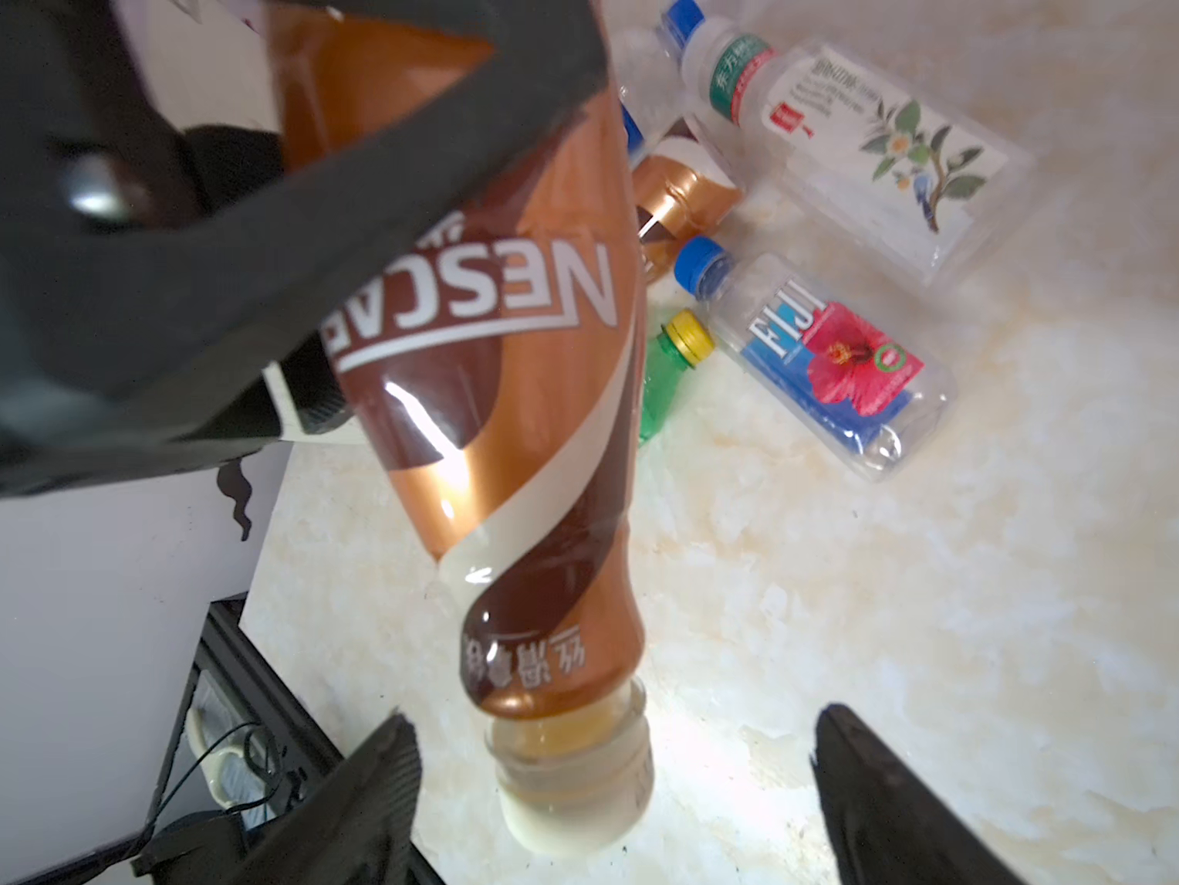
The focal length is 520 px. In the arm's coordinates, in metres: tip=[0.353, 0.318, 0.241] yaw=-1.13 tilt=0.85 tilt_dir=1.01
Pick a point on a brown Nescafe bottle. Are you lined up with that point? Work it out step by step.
Brown Nescafe bottle: pixel (505, 384)
Where the gripper would land if it went straight down: (608, 736)
Offset right in the image ≈ 0.002 m
Offset up in the image ≈ 0.053 m
Image right, in the arm's axes = (cos(yaw), sin(yaw)) = (cos(-1.13), sin(-1.13)) = (0.427, -0.904)
Image up, in the arm's axes = (-sin(yaw), cos(yaw)) = (0.904, 0.427)
Move = offset right × image right + offset up × image up = 0.002 × (0.427, -0.904) + 0.053 × (0.904, 0.427) = (0.049, 0.021) m
New position = tip + move = (0.353, 0.318) + (0.049, 0.021) = (0.402, 0.339) m
Length of the move = √(0.049² + 0.021²) = 0.053 m
Lined up (within 0.02 m)? 0.053 ≥ 0.02, so no
